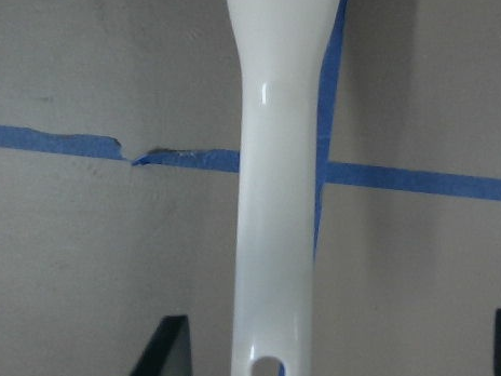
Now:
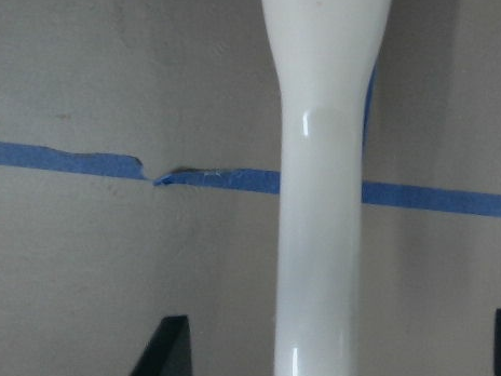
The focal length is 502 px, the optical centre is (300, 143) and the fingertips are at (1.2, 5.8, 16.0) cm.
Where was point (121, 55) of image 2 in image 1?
[101, 41]
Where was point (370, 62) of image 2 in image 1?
[325, 42]
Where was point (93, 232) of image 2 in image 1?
[74, 211]
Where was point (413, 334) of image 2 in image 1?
[381, 311]
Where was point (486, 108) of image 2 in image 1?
[447, 92]
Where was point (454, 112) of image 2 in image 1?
[416, 96]
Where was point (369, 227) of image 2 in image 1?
[337, 206]
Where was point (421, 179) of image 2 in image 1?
[387, 160]
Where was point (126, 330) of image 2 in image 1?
[107, 306]
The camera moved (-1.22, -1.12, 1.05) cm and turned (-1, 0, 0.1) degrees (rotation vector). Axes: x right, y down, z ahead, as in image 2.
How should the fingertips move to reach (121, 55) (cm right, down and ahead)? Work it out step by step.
Same point in image 1: (101, 41)
Lens distortion: small
Without the rotation = (101, 41) rotated by (1, 0, -0.1) degrees = (100, 32)
Shift in y = 32 - 55 = -23 px
Pixels from centre = 32 - 143 = -111 px
Depth = (focal length * move down - pixels from centre * move ahead) / shift = (502 * (-1.12) - (-111) * 1.05) / (-23) = (-562.24 - (-116.55)) / (-23) = -445.69 / (-23) = 19.4 cm
Right of the camera = (x - centre x) * depth / focal length = (121 - 300) * 19.4 / 502 = -6.9 cm
Down from the camera = (y - centre y) * depth / focal length = (55 - 143) * 19.4 / 502 = -3.4 cm
From the fingertips = (right, down, depth) - fingertips = (-6.9, -3.4, 19.4) - (1.2, 5.8, 16.0) = (-8.1, -9.2, 3.4) cm
Between the fingers? no
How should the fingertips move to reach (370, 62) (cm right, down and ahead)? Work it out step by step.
Same point in image 1: (325, 42)
Lens distortion: small
Without the rotation = (325, 42) rotated by (1, 0, -0.1) degrees = (325, 33)
Shift in x = 325 - 370 = -45 px
Pixels from centre = 325 - 300 = 25 px
Depth = (focal length * move right - pixels from centre * move ahead) / shift = (502 * (-1.22) - 25 * 1.05) / (-45) = (-612.44 - 26.25) / (-45) = -638.69 / (-45) = 14.2 cm
Right of the camera = (x - centre x) * depth / focal length = (370 - 300) * 14.2 / 502 = 2.0 cm
Down from the camera = (y - centre y) * depth / focal length = (62 - 143) * 14.2 / 502 = -2.3 cm
From the fingertips = (right, down, depth) - fingertips = (2.0, -2.3, 14.2) - (1.2, 5.8, 16.0) = (0.8, -8.1, -1.8) cm
Between the fingers? no
